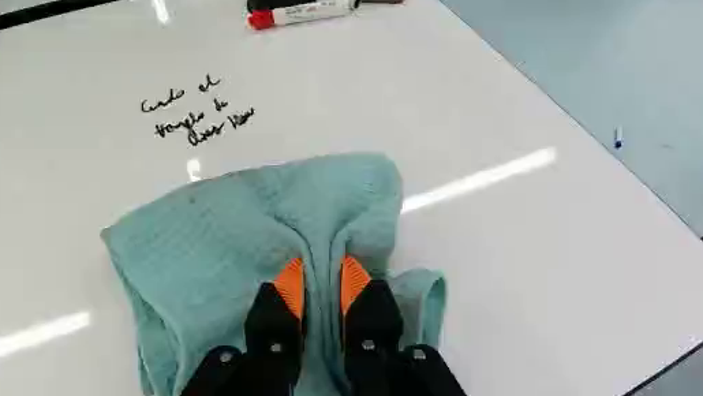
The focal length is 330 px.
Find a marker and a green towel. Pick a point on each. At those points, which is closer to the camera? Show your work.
Marker: at (326, 8), depth ≈ 38.9 cm
Green towel: at (193, 254), depth ≈ 20.4 cm
Comparison: 20.4 < 38.9
Closer: green towel
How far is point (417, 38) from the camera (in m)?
0.38
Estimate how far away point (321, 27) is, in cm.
38.9
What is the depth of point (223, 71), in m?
0.35
